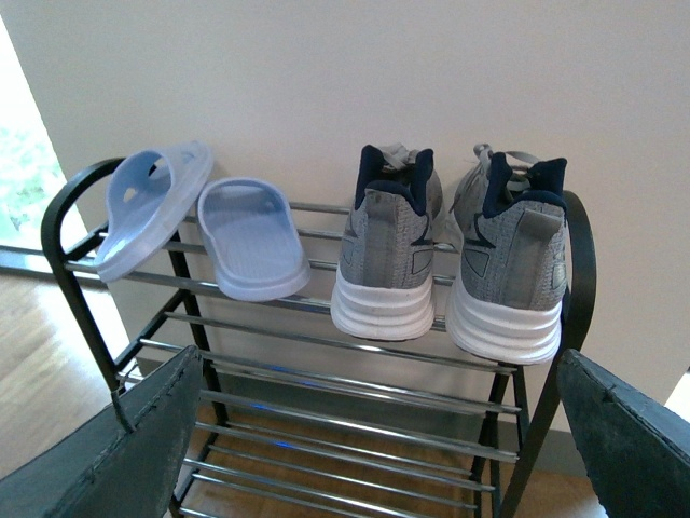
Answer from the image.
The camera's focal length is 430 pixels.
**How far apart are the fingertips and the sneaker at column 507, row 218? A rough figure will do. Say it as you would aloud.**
twenty centimetres

